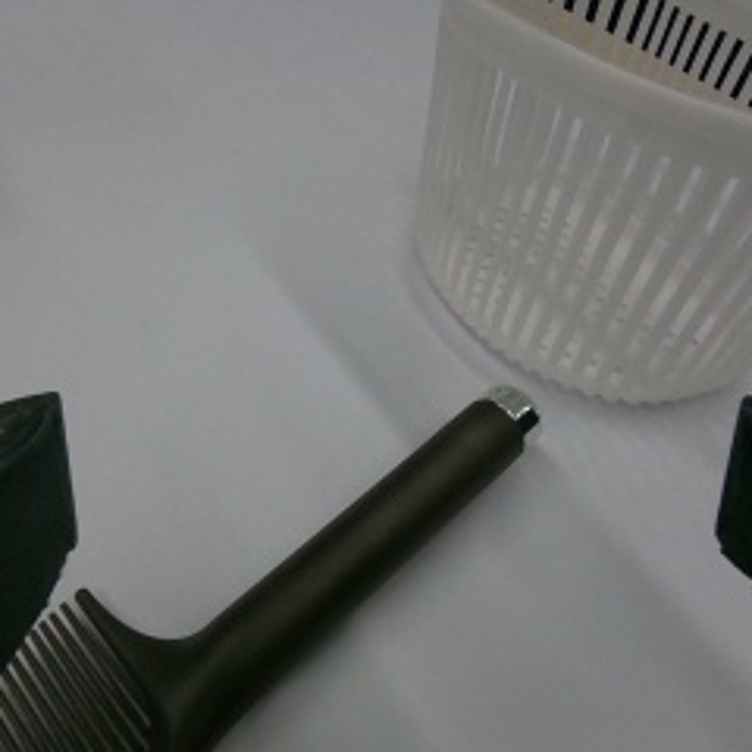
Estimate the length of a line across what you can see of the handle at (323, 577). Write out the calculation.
True size ≈ 11.0 cm
Edges: (177, 714), (518, 395)
Apparent size = √((518 - 177)² + (714 - 395)²) = 467 px
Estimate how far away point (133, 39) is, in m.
0.367
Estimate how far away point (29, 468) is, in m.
0.073
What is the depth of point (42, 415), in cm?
7.7
